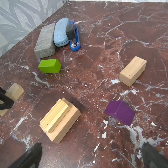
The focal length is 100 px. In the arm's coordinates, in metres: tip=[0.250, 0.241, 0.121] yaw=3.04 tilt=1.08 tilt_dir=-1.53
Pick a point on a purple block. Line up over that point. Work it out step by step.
Purple block: at (120, 112)
Spot straight below the gripper: (105, 154)
Error right in the image ~ 0.037 m
Error up in the image ~ 0.063 m
Image right, in the arm's axes = (cos(yaw), sin(yaw)) = (cos(3.04), sin(3.04)) = (-0.995, 0.101)
Image up, in the arm's axes = (-sin(yaw), cos(yaw)) = (-0.101, -0.995)
Move = error right * image right + error up * image up = 0.037 * (-0.995, 0.101) + 0.063 * (-0.101, -0.995) = (-0.043, -0.059) m
New position = tip + move = (0.250, 0.241) + (-0.043, -0.059) = (0.207, 0.182) m
Distance to move = sqrt((-0.043)**2 + (-0.059)**2) = 0.073 m
Lined up before the move (within 0.02 m)? 0.073 >= 0.02, so no
